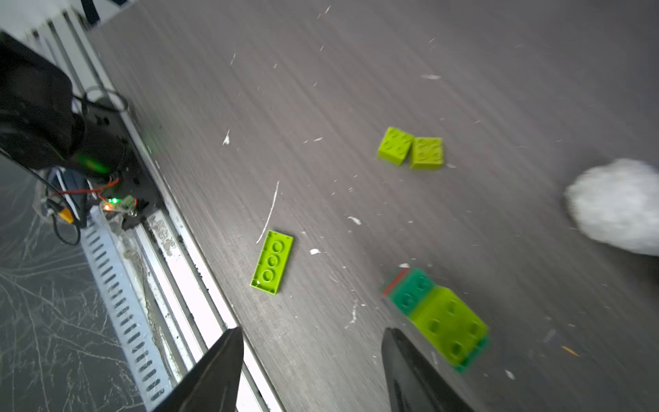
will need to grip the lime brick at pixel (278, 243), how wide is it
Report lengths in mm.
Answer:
32 mm
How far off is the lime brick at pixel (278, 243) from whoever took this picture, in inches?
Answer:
11.0 in
